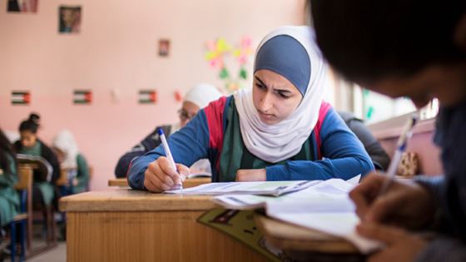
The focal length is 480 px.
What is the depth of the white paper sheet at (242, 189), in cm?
101.0
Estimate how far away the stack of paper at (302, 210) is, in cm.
61.6
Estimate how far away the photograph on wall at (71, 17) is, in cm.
598.0
